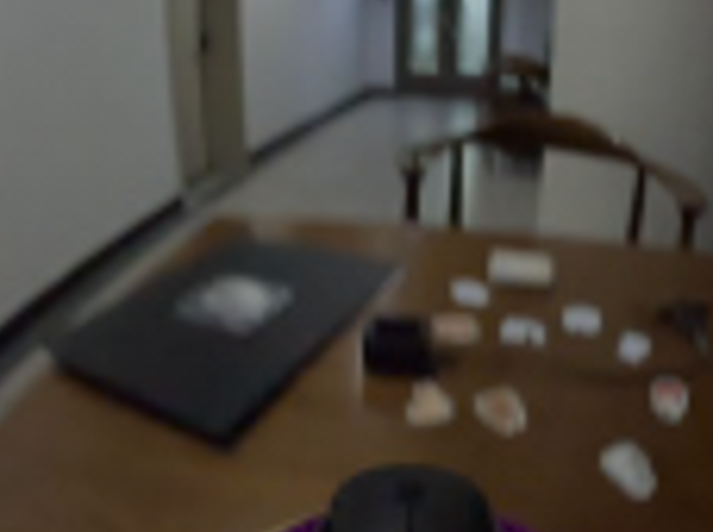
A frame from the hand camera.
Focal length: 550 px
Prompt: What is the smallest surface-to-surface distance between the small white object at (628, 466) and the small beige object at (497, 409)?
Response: around 6.0 cm

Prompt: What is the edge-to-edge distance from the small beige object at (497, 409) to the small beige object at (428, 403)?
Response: around 1.9 cm

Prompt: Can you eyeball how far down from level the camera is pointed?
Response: around 25 deg

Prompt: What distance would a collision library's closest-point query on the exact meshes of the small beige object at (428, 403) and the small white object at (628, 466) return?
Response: around 10.6 cm

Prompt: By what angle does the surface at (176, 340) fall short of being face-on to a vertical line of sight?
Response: around 2 deg

